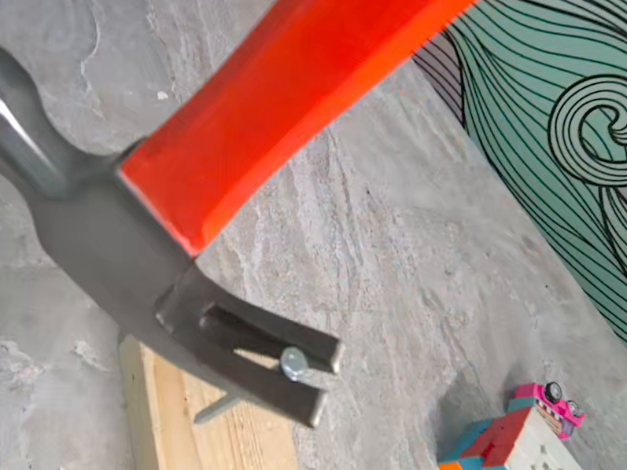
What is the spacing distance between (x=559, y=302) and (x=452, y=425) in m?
0.21

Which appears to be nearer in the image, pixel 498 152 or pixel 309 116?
pixel 309 116

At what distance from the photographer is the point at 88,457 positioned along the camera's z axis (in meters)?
0.26

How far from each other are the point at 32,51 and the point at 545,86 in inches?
20.16

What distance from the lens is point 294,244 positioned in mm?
403

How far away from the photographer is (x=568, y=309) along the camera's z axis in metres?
0.56

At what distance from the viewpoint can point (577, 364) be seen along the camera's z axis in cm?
53.5

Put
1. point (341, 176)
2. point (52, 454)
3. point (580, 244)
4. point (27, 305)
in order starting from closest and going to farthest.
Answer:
1. point (52, 454)
2. point (27, 305)
3. point (341, 176)
4. point (580, 244)

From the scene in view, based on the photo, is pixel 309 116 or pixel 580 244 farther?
pixel 580 244

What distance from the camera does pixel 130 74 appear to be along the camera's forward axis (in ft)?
1.25

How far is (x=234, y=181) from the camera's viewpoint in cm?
10.8

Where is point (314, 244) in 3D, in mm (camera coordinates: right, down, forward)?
(-3, 8, 413)

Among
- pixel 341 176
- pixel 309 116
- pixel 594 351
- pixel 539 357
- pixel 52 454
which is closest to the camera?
pixel 309 116

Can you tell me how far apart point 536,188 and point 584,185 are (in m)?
0.05

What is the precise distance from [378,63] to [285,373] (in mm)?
68

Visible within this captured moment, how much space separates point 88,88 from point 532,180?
503 millimetres

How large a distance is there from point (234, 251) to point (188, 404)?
127 mm

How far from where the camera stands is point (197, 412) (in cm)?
26.4

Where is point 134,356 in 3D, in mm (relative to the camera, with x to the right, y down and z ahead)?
(-95, 60, 268)

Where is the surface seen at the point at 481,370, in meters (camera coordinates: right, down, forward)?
(0.132, 0.104, 0.460)

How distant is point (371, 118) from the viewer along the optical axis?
0.52 metres

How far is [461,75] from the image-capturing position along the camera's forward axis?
652mm

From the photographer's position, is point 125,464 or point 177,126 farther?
point 125,464
